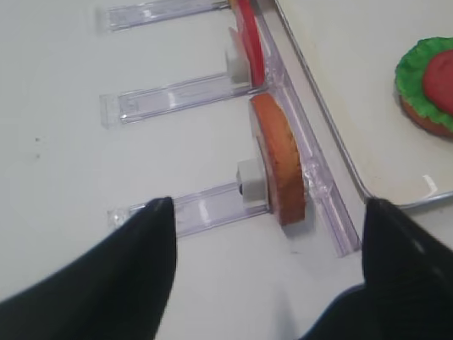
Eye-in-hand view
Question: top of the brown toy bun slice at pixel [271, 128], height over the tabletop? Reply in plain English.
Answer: Measured up from the tabletop, the highest point of the brown toy bun slice at pixel [271, 128] is at 97 millimetres.

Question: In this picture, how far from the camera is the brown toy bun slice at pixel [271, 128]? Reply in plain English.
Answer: The brown toy bun slice at pixel [271, 128] has a depth from the camera of 267 millimetres.

